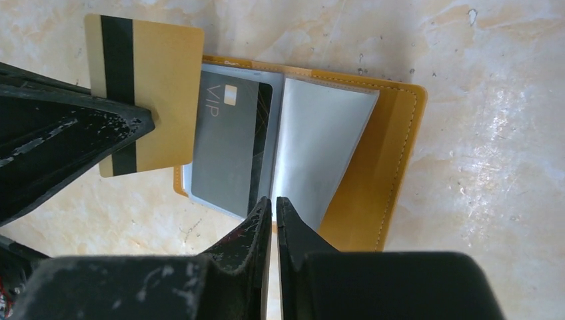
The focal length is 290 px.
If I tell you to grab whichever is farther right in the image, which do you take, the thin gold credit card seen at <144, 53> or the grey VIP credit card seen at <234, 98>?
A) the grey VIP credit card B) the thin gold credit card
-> A) the grey VIP credit card
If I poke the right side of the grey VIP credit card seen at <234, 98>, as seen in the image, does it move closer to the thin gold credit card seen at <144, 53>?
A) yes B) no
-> A) yes
